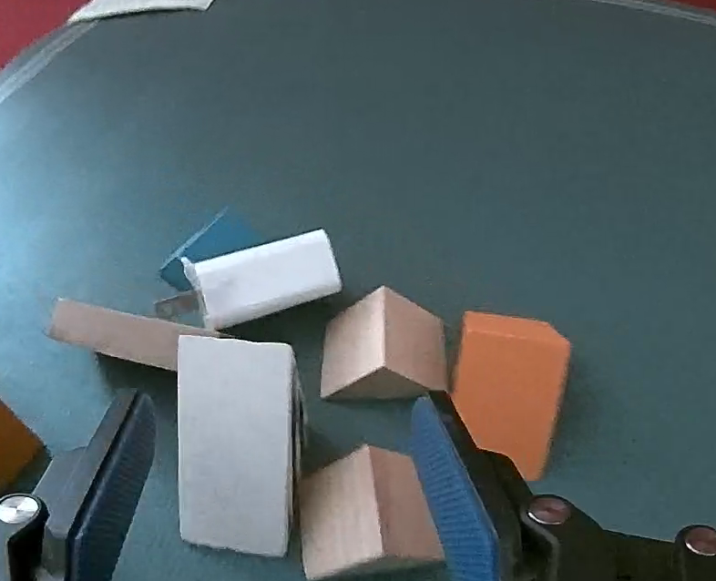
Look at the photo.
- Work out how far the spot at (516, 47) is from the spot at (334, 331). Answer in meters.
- 0.279 m
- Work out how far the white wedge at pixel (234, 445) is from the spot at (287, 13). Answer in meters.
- 0.395 m
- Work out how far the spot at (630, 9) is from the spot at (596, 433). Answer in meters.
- 0.429 m
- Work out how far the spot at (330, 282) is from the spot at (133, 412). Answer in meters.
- 0.099 m
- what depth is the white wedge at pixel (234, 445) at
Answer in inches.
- 5.5 in
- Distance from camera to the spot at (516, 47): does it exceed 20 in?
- No
